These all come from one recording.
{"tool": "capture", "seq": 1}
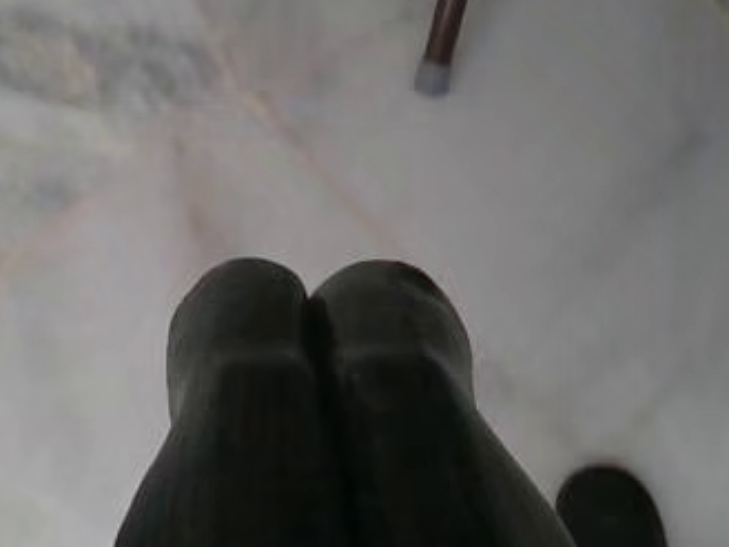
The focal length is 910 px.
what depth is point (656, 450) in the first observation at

About 63.6 cm

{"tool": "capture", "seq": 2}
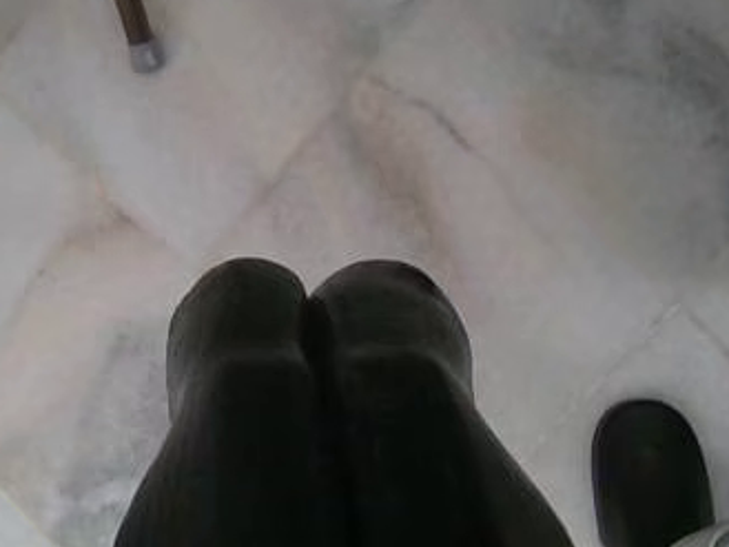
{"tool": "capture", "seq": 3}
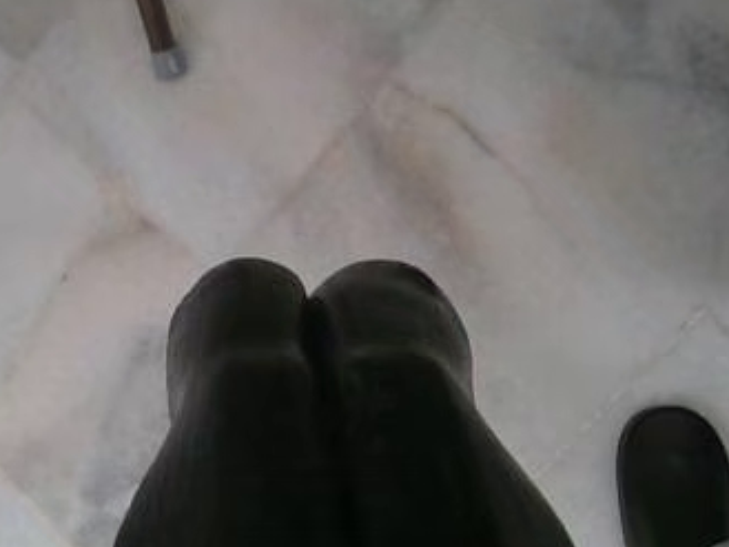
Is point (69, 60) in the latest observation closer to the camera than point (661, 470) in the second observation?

No

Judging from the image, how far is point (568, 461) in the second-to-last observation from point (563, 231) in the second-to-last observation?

About 15.7 cm

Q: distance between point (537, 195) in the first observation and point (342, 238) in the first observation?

About 14.2 cm

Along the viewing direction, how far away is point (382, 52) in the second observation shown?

About 68.4 cm

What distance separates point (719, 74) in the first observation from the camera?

About 66.8 cm

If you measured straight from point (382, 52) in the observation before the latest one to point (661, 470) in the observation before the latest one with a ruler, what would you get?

About 34.5 cm

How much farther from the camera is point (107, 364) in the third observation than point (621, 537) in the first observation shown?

9.9 cm

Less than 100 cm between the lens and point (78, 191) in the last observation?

Yes

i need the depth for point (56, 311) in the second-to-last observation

About 70.7 cm

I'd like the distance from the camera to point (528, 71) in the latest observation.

About 67.2 cm

